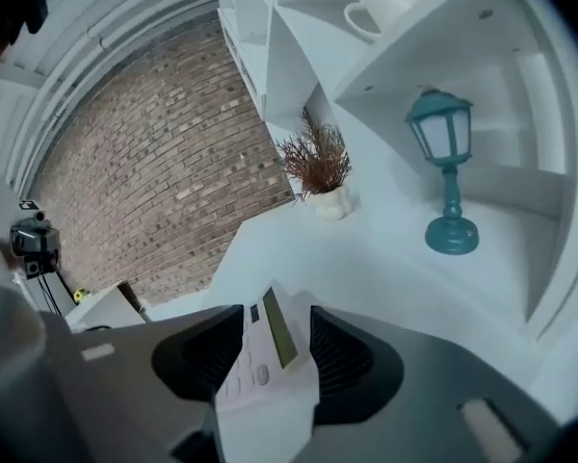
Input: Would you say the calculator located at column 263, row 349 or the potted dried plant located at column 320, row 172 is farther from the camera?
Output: the potted dried plant
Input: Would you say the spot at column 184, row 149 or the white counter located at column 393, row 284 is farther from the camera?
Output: the spot at column 184, row 149
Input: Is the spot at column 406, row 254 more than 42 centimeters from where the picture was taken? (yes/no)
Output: no
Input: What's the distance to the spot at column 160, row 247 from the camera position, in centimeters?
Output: 102 centimeters
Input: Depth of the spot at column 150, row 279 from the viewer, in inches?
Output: 42 inches
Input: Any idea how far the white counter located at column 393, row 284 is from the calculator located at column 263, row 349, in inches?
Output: 6 inches
